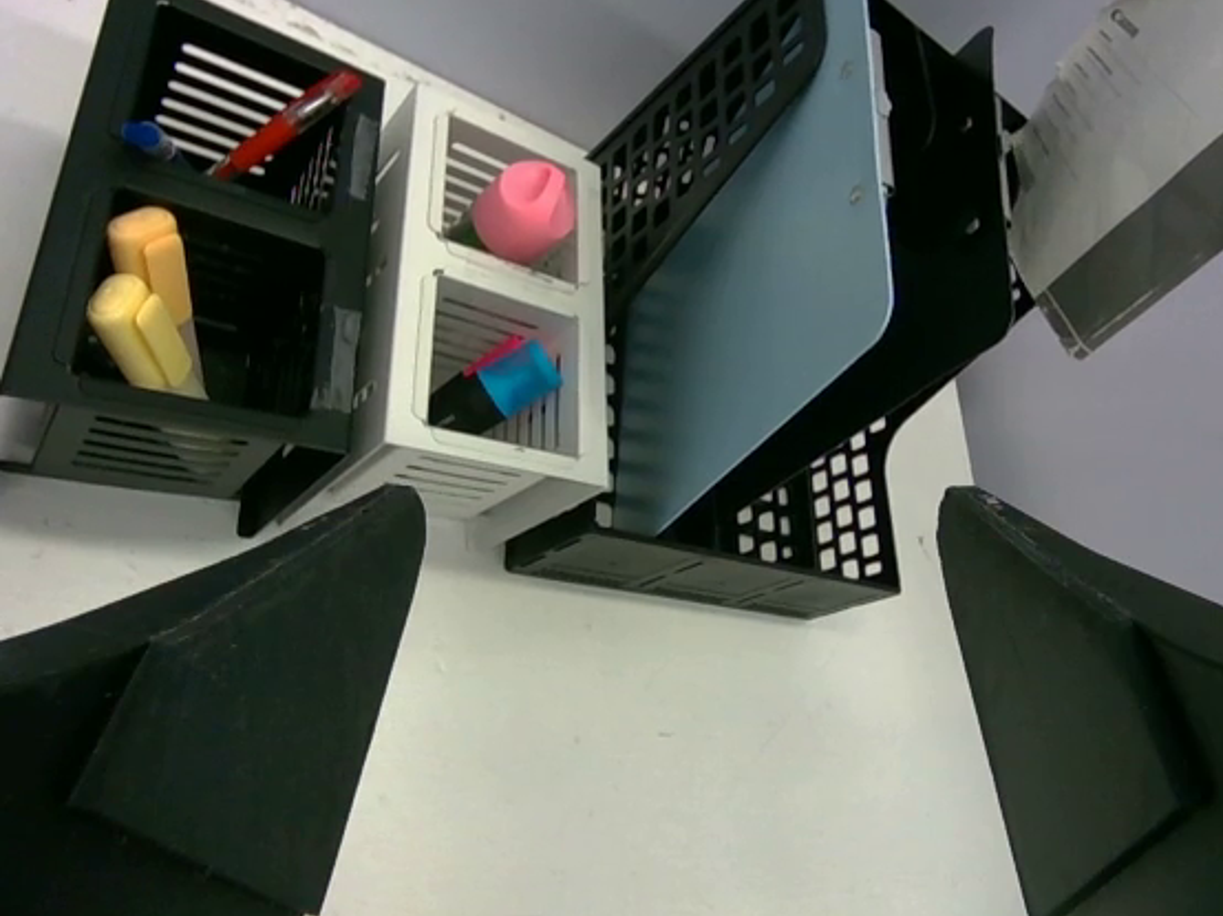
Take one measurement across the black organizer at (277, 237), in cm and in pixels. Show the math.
Actual size ~ 20.1 cm
Edge pixels: (153, 488), (280, 38)
Size in the image = sqrt((280 - 153)**2 + (488 - 38)**2) = 468 px
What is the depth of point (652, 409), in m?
0.469
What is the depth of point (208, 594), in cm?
9.4
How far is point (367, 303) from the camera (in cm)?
37.6
